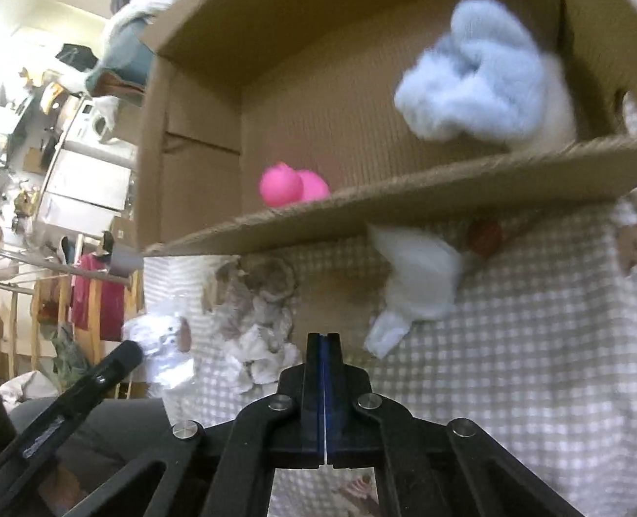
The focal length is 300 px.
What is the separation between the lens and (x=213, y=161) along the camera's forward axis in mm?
240

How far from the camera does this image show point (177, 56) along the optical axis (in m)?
0.199

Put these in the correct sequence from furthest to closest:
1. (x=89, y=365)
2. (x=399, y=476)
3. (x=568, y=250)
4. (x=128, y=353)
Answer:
1. (x=89, y=365)
2. (x=128, y=353)
3. (x=568, y=250)
4. (x=399, y=476)

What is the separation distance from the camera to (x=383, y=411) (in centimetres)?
7.4

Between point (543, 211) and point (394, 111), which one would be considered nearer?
point (543, 211)

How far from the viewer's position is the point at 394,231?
13.0 cm

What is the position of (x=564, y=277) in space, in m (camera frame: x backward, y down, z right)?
(-0.104, 0.008, 0.113)

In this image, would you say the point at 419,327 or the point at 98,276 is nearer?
the point at 419,327

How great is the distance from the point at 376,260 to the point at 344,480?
0.416ft

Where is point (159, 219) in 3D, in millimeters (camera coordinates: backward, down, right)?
(-196, -29, -115)

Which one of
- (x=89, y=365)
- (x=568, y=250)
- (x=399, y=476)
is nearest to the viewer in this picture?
(x=399, y=476)

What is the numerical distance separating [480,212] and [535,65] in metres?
0.079

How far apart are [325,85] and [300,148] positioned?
5.6 centimetres

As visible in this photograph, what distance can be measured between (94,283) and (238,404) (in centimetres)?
161.1

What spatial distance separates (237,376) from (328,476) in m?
0.080

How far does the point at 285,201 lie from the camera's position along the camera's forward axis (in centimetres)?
18.7

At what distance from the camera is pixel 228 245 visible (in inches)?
6.73

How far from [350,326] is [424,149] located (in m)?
0.113

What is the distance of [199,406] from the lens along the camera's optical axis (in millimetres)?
211

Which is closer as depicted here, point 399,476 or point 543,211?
point 399,476

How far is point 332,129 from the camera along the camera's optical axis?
0.666 feet

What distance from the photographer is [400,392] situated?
0.134 m

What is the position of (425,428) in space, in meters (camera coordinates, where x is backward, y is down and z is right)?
(-0.069, 0.046, 0.029)
